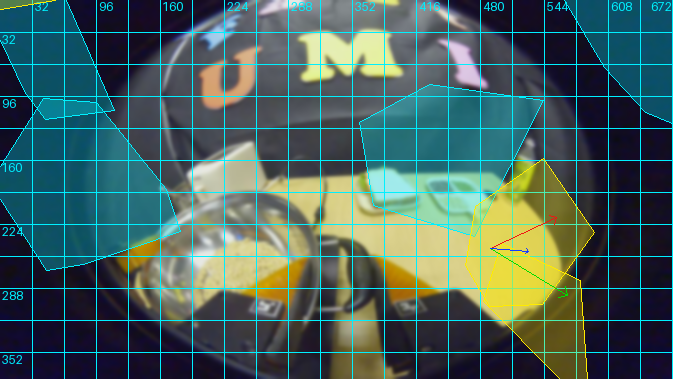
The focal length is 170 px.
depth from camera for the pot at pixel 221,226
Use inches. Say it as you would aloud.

nine inches

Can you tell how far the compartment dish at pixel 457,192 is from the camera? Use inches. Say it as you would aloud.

fourteen inches

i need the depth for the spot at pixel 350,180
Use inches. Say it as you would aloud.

nineteen inches

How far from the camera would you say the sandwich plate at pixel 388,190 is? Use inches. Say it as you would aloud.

fourteen inches

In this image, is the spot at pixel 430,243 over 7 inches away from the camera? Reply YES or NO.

YES

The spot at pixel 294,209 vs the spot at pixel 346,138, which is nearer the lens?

the spot at pixel 294,209

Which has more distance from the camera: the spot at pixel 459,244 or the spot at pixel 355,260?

the spot at pixel 459,244

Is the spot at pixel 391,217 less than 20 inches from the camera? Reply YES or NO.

YES

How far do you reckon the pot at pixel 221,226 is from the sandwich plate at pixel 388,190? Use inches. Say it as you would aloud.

thirteen inches

